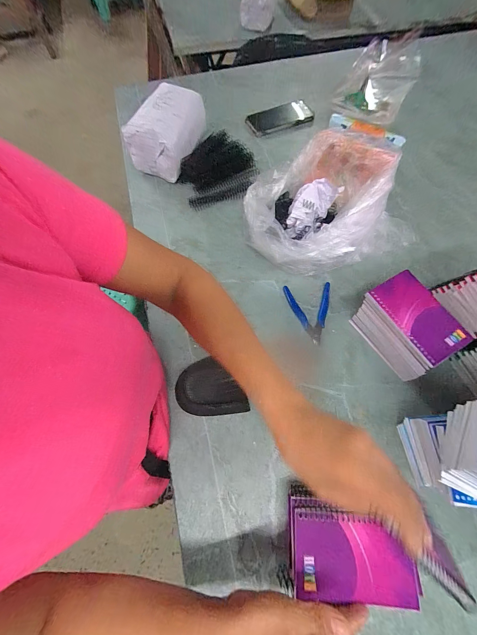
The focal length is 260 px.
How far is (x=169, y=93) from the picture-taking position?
59.8 centimetres

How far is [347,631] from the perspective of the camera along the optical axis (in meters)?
0.23

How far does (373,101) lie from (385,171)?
0.42 meters

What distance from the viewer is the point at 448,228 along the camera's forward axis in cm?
56.3

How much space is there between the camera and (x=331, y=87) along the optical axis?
0.66 metres

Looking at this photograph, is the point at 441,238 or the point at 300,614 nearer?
the point at 300,614

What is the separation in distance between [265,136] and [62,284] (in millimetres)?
706

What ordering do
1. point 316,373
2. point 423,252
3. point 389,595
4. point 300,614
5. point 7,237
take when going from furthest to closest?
1. point 423,252
2. point 316,373
3. point 389,595
4. point 300,614
5. point 7,237

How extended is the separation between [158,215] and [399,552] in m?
0.68

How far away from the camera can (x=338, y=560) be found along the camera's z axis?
0.29 m

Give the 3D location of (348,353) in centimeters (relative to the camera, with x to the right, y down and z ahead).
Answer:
(18.9, 6.2, 45.0)

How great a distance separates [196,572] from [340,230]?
21.19 inches

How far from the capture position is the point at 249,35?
1288 mm

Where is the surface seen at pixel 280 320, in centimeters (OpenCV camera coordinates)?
(7.7, 0.5, 47.4)

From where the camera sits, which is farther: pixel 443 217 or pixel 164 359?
pixel 443 217

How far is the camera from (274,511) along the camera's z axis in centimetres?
36.4

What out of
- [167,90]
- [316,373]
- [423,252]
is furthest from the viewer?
[167,90]

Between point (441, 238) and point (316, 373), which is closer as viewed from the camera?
point (316, 373)

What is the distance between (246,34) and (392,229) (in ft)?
4.77

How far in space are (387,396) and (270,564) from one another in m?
0.29

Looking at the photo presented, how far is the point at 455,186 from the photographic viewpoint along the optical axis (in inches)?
24.37

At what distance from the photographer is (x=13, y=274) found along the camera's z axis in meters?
0.17

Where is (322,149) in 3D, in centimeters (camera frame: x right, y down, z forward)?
(16.3, -32.7, 50.7)
